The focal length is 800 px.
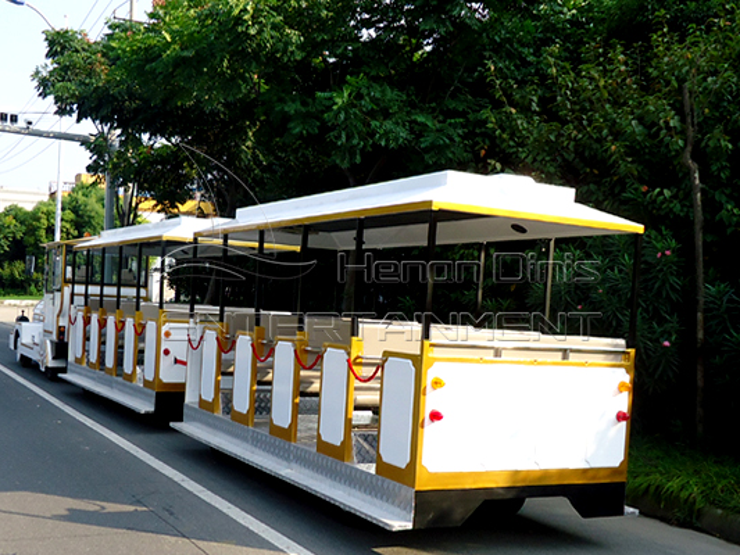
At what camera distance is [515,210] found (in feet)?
18.2

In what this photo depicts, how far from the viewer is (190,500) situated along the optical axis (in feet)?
21.6

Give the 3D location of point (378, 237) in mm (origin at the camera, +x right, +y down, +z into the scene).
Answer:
(91, -430, 8726)

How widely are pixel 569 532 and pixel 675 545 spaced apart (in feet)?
2.51

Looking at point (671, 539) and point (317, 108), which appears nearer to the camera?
point (671, 539)

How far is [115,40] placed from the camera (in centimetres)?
1715

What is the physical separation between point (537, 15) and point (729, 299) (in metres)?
5.93

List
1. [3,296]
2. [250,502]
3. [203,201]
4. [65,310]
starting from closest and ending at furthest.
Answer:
[250,502] → [65,310] → [203,201] → [3,296]

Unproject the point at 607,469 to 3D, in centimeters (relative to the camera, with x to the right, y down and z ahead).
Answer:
(172, 139, 580)

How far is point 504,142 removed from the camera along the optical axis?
1076 centimetres

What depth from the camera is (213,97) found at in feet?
42.7

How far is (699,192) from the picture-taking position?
822 centimetres

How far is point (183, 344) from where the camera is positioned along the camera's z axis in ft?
32.3

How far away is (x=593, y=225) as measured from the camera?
5823 mm

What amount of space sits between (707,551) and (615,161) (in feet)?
16.5

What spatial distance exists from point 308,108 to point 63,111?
9969 mm

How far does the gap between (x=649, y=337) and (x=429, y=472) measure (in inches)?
163

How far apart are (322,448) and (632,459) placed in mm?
3316

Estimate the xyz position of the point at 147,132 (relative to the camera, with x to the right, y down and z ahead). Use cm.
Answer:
(-489, -319, 1768)

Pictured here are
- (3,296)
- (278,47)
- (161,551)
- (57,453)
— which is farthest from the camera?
(3,296)

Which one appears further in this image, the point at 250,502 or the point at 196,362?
the point at 196,362

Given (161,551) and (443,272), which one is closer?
(161,551)

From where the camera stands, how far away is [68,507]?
6.24 metres
